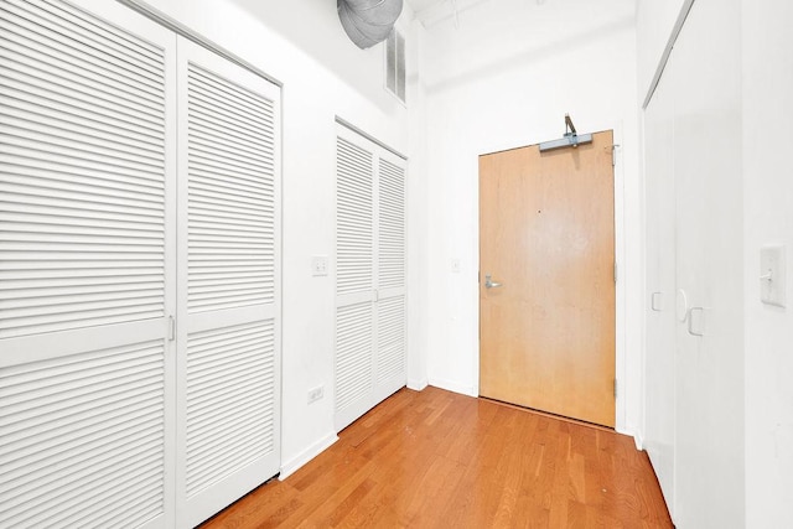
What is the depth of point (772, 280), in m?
0.61
